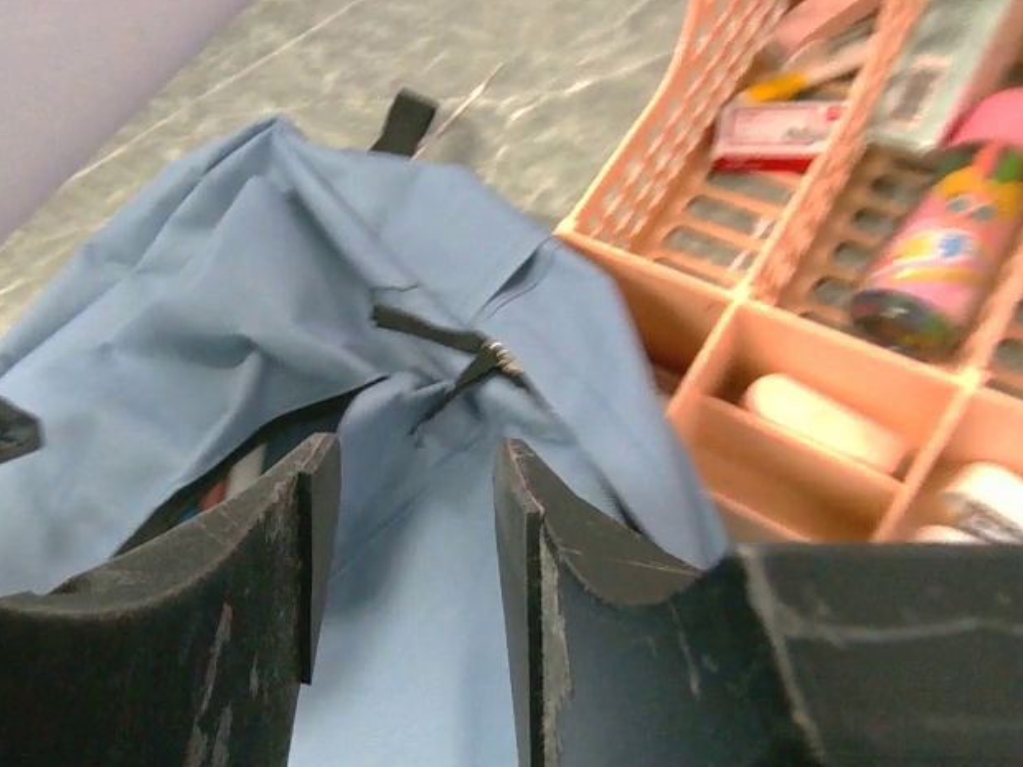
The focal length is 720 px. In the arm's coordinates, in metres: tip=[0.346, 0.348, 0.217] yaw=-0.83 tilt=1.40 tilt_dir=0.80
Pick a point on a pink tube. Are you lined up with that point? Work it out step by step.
Pink tube: pixel (952, 225)
Where the gripper would land if lowered vertically: (565, 628)
Gap right in the image ≈ 0.185 m
Gap up in the image ≈ 0.147 m
Image right, in the arm's axes = (cos(yaw), sin(yaw)) = (cos(-0.83), sin(-0.83)) = (0.675, -0.738)
Image up, in the arm's axes = (-sin(yaw), cos(yaw)) = (0.738, 0.675)
Move = gap right × image right + gap up × image up = 0.185 × (0.675, -0.738) + 0.147 × (0.738, 0.675) = (0.233, -0.037) m
New position = tip + move = (0.346, 0.348) + (0.233, -0.037) = (0.579, 0.311) m
Distance to move = √(0.233² + (-0.037)²) = 0.236 m
Lined up (within 0.02 m)? 0.236 ≥ 0.02, so no
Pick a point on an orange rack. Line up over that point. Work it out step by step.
Orange rack: pixel (786, 139)
Where the gripper would land if lowered vertically: (565, 628)
Gap right in the image ≈ 0.141 m
Gap up in the image ≈ 0.242 m
Image right, in the arm's axes = (cos(yaw), sin(yaw)) = (cos(-0.83), sin(-0.83)) = (0.675, -0.738)
Image up, in the arm's axes = (-sin(yaw), cos(yaw)) = (0.738, 0.675)
Move = gap right × image right + gap up × image up = 0.141 × (0.675, -0.738) + 0.242 × (0.738, 0.675) = (0.274, 0.059) m
New position = tip + move = (0.346, 0.348) + (0.274, 0.059) = (0.620, 0.407) m
Distance to move = √(0.274² + 0.059²) = 0.280 m
Lined up before the move (within 0.02 m)? 0.280 ≥ 0.02, so no
